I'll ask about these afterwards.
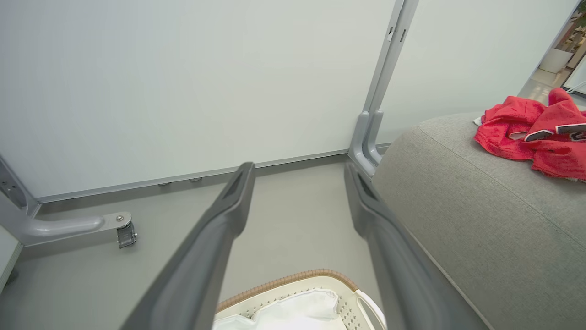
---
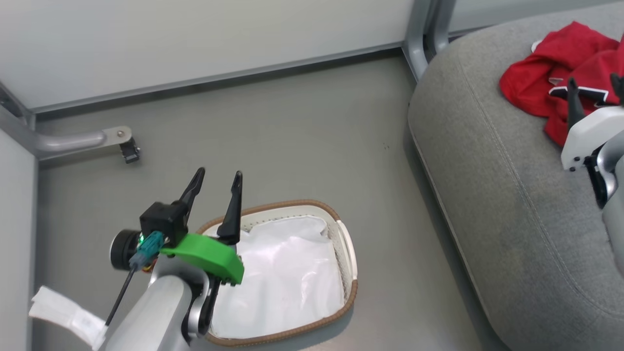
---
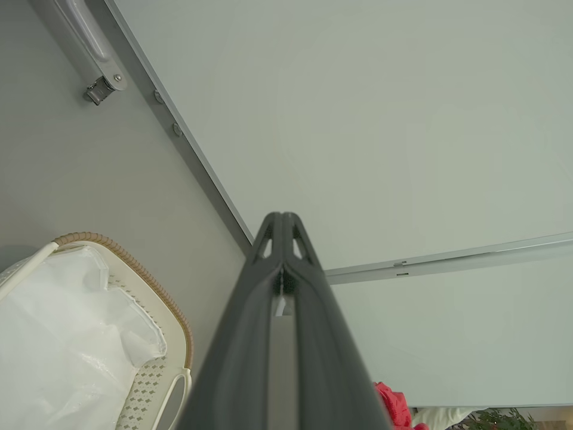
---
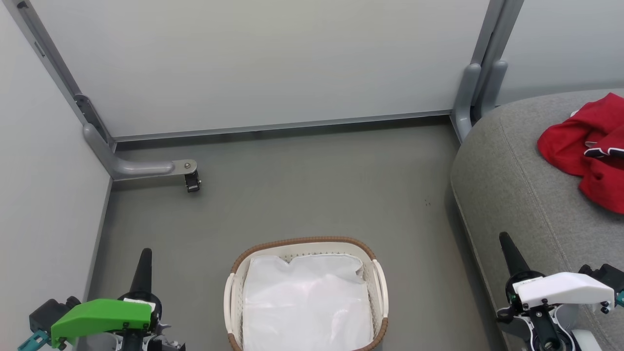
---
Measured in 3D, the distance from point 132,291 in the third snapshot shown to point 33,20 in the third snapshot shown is 521 millimetres.
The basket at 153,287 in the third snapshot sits 445 millimetres from the camera.
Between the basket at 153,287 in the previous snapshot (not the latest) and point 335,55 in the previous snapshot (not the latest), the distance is 538 millimetres.
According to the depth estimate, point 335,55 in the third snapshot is 565 millimetres from the camera.
